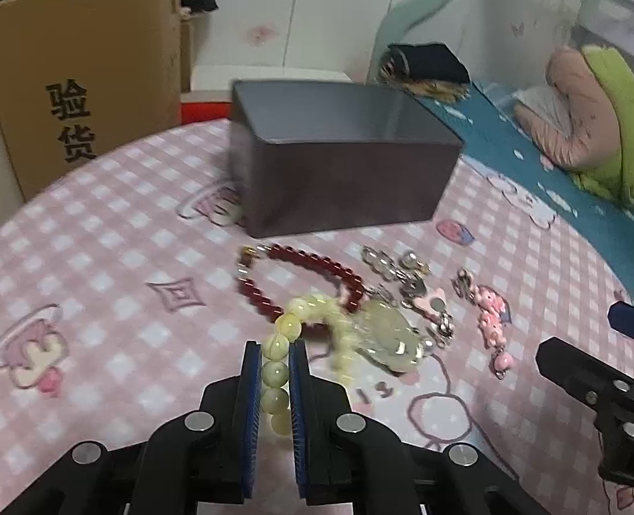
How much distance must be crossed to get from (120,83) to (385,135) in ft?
2.360

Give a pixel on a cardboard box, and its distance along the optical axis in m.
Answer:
(81, 71), 0.600 m

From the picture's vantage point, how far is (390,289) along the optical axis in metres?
0.217

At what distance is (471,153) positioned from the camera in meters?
1.053

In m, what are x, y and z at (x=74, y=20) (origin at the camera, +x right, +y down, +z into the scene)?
(-0.478, -0.494, 0.507)

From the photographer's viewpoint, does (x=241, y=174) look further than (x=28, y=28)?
No

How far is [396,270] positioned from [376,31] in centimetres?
151.7

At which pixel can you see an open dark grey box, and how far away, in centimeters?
[334,177], 20.9 centimeters

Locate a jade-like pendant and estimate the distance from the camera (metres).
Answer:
[384,335], 0.194 metres

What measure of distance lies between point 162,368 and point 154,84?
0.742 metres

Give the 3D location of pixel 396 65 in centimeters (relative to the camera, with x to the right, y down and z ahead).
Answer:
(33.0, -75.7, 128.7)

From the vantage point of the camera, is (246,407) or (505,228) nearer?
(246,407)

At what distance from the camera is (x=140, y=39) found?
59.2 cm

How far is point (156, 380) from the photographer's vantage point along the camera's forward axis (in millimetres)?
152

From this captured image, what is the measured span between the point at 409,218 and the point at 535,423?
16.5 cm

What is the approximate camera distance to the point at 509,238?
28.0cm

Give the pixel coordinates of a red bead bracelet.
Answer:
(305, 278)

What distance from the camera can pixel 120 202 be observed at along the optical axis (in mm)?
227

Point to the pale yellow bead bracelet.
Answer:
(276, 373)

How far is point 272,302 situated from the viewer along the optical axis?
0.638 ft

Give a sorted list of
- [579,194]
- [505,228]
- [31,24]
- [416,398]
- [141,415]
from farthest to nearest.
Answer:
[579,194]
[31,24]
[505,228]
[416,398]
[141,415]

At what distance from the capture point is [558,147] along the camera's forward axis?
3.846ft

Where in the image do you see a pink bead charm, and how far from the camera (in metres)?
[491,319], 0.209 metres
